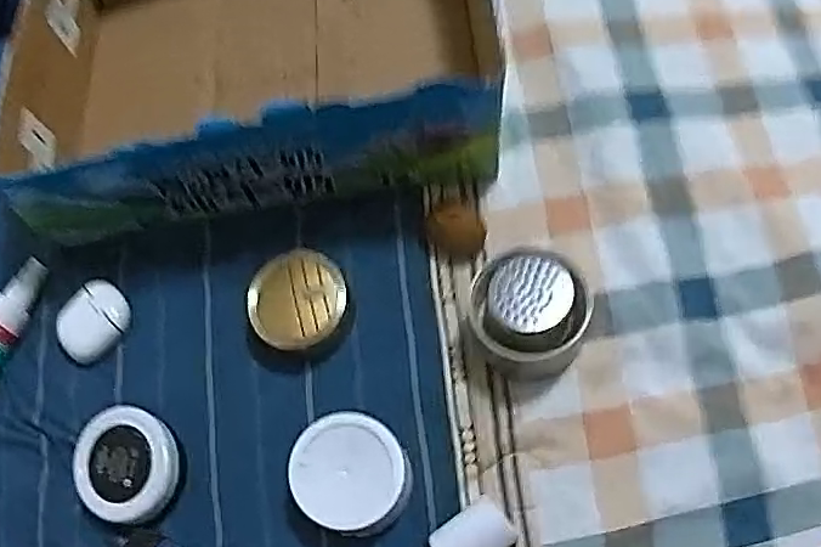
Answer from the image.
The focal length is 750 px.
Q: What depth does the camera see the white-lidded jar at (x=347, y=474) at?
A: That's 0.401 m.
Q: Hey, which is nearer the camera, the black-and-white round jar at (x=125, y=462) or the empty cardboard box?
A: The black-and-white round jar, it seems.
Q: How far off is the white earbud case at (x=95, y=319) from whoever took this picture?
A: I'd estimate 0.448 m.
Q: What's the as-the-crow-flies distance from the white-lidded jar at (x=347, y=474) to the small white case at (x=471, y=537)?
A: Around 0.076 m, point to point.
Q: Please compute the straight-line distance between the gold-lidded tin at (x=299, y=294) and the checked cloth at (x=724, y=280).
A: roughly 0.268 m
